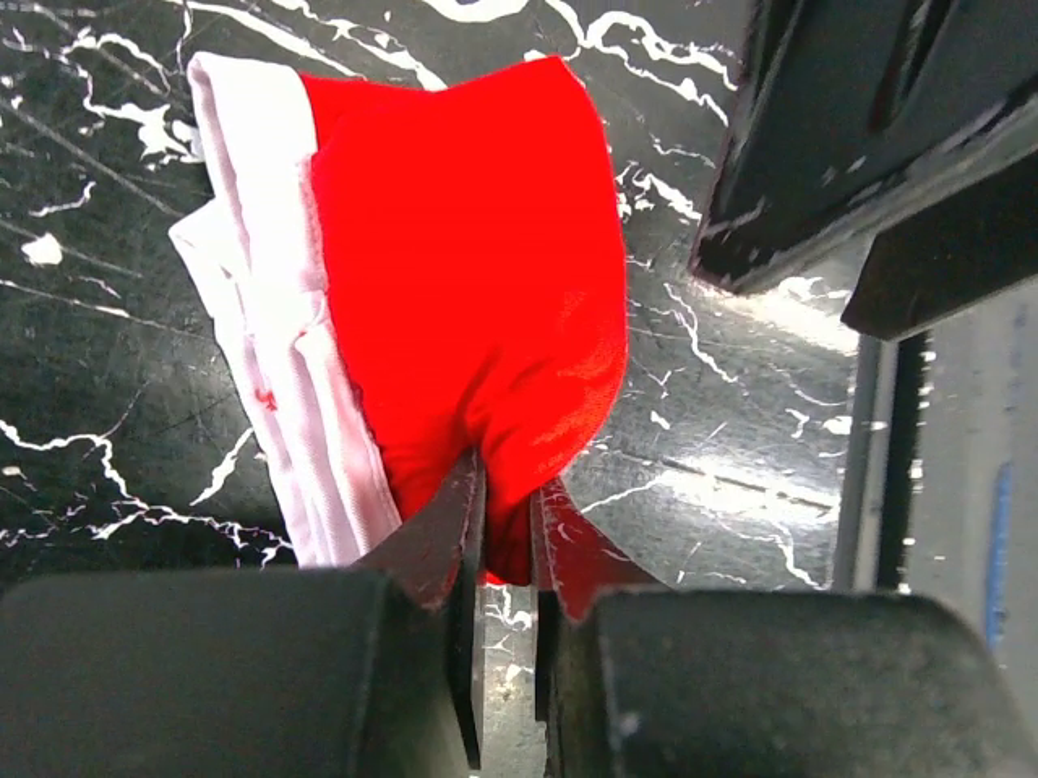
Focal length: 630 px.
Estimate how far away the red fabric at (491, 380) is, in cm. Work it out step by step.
Real size ≈ 9.5 cm
Edge pixels: (449, 90), (521, 584)
Size in the image = √((521 − 449)² + (584 − 90)²) = 499 px
Depth = focal length × real size ÷ size in the image = 630 × 9.5 ÷ 499 = 12.0 cm
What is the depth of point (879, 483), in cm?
26.3
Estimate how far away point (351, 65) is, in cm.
16.3
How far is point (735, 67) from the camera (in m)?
0.226
